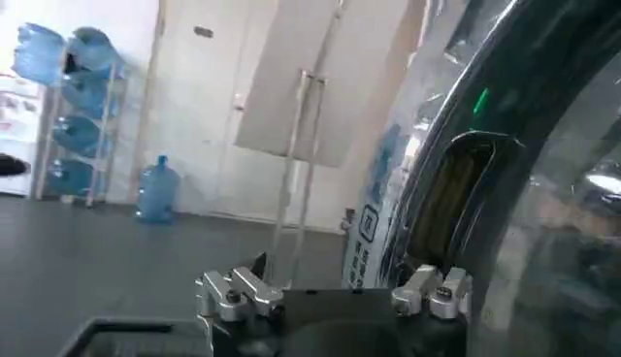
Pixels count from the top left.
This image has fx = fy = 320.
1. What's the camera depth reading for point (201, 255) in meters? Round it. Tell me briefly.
1.9 m from the camera.
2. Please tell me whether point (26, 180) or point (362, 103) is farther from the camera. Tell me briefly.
Point (26, 180).
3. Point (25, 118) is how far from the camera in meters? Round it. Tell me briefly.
Somewhere near 2.2 m.
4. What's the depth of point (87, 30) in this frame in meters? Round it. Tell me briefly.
2.2 m from the camera.
